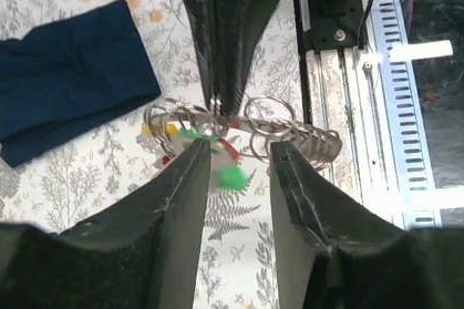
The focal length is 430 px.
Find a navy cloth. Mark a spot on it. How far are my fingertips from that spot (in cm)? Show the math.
Where the fingertips would meet: pixel (236, 148), depth ≈ 14.9 cm
Navy cloth: pixel (79, 72), depth ≈ 56.9 cm
Forward = object depth - fingertip depth = 56.9 - 14.9 = 42.0 cm
Right of the fingertips ≈ -21.9 cm
Down from the fingertips ≈ -4.8 cm
Straight-line distance = √(forward² + right² + down²) = √(42.0² + (-21.9)² + (-4.8)²) = 47.6 cm
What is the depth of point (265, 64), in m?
0.566
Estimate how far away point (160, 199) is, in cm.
8.9
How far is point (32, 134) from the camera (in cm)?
55.4
